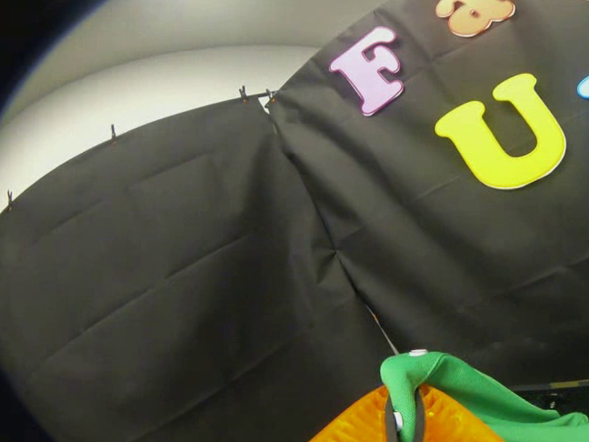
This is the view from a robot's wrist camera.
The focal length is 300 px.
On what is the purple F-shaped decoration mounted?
On the black sheet
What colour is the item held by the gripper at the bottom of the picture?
Green
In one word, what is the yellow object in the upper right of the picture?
Letter
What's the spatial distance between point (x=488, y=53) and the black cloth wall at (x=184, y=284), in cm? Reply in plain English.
My estimate is 108.1 cm.
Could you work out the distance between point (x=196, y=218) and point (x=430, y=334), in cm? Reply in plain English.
Just about 80.2 cm.
